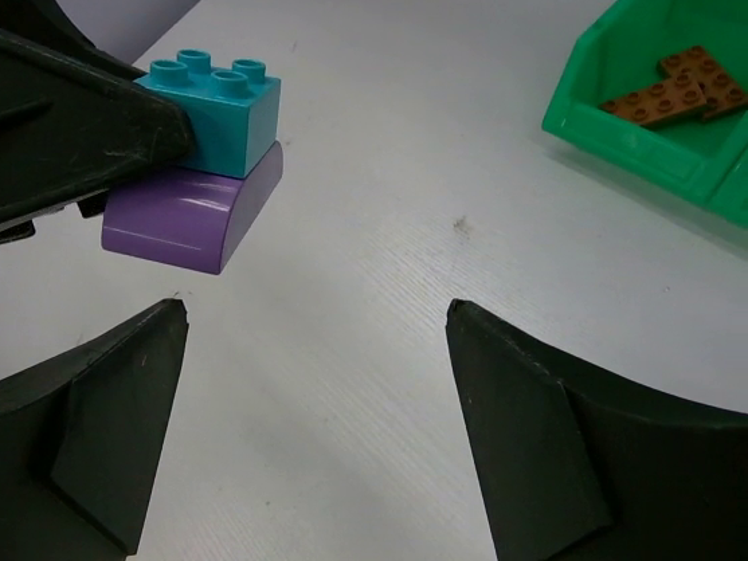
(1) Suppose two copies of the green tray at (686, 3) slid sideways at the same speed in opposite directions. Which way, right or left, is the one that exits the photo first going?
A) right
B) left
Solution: A) right
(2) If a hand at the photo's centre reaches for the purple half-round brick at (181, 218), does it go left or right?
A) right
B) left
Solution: B) left
